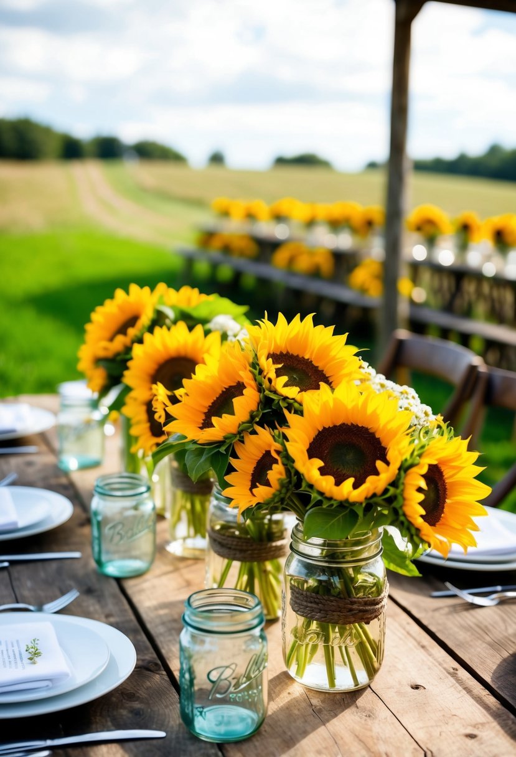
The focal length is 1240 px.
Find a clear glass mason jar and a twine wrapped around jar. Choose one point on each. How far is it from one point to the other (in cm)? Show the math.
Clear glass mason jar: at (334, 611), depth ≈ 105.0 cm
Twine wrapped around jar: at (337, 606), depth ≈ 104.9 cm
Difference across the image ≈ 0.5 cm
Depth difference = 105.0 − 104.9 = 0.1 cm
Total distance = √(difference across the image² + depth difference²) = √(0.5² + 0.1²) = 0.5 cm
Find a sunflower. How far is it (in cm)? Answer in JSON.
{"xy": [162, 371], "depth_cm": 132.4}
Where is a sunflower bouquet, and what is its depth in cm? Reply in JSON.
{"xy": [327, 480], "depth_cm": 97.9}
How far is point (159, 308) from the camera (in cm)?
140.1
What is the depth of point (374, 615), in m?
1.070
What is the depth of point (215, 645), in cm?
99.7
